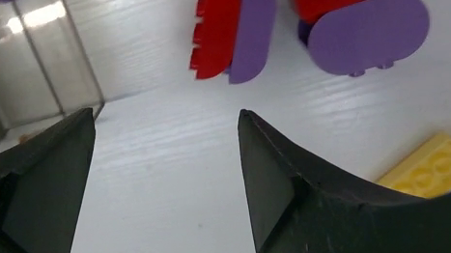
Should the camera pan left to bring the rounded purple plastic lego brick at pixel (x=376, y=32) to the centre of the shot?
No
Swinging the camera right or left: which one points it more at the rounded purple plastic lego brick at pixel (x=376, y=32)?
Right
